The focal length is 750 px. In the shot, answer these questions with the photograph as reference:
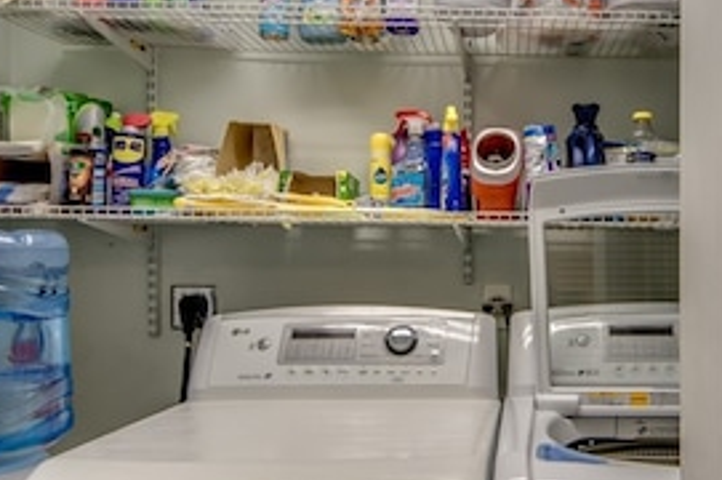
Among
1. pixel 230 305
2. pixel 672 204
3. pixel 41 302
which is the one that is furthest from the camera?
pixel 230 305

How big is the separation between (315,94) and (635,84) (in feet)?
3.09

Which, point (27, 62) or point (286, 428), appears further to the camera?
point (27, 62)

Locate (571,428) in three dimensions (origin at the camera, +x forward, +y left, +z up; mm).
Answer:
(1561, -458, -410)

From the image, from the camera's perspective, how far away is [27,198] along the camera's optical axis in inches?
85.1

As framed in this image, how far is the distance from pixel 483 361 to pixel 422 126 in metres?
0.63

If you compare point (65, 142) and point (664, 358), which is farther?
point (65, 142)

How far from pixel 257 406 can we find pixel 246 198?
0.52 m

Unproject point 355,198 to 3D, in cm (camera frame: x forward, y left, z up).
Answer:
(213, -1, 11)

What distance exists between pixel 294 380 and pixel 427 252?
0.58 meters

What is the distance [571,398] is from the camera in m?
1.59

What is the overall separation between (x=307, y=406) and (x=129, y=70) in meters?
1.21

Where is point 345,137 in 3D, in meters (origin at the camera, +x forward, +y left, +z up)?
(2.32, 0.02, 0.30)

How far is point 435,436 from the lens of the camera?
1.44 metres

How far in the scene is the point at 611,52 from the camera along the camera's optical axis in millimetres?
2069

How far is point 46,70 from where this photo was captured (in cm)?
254

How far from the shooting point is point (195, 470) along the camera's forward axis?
1.30 metres

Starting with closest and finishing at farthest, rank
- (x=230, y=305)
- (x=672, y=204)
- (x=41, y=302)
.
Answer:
(x=672, y=204) → (x=41, y=302) → (x=230, y=305)

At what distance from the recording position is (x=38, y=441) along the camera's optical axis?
176cm

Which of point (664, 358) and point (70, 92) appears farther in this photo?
point (70, 92)

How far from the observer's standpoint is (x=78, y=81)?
2.50 m

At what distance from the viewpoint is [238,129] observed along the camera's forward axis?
225 cm

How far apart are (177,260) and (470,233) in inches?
34.1
